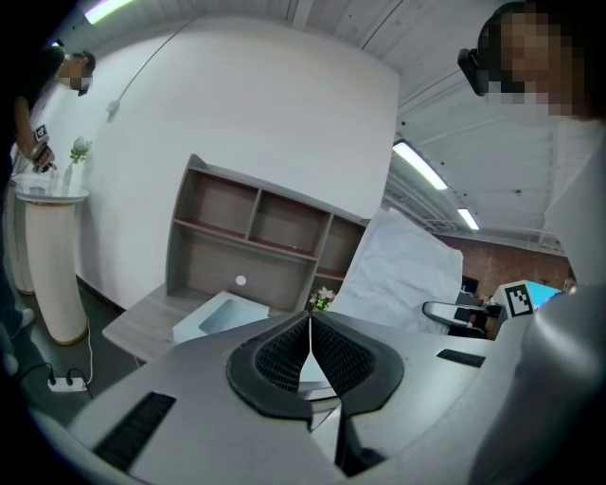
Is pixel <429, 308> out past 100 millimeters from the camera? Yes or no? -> yes
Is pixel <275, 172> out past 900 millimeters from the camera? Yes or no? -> no
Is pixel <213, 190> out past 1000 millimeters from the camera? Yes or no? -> no
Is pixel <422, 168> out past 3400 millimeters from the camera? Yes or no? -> no
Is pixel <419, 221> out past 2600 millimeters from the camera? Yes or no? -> yes
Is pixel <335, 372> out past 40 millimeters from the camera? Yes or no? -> yes
